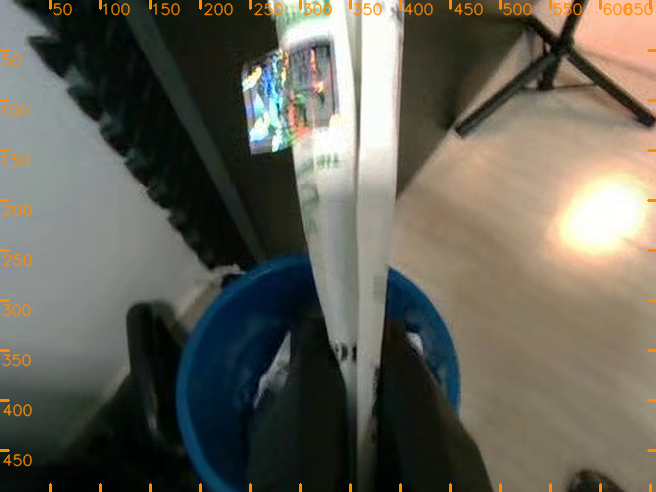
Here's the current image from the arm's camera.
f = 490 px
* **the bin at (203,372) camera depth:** 54.7 cm
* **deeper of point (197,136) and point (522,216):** Point (522,216)
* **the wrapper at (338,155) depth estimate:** 7.5 cm
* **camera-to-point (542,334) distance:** 82.9 cm
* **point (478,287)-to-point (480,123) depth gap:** 13.4 cm
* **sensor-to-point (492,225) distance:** 89.2 cm
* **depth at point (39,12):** 38.5 cm
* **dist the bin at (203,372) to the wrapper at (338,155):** 51.9 cm
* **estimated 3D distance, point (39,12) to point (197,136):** 15.7 cm
